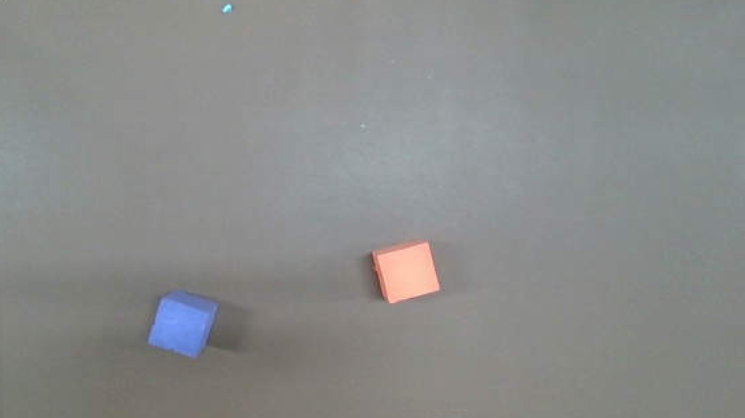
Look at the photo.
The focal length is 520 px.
**Question:** Tell me how wide the loose purple foam cube is. (in mm)
**Answer:** 69

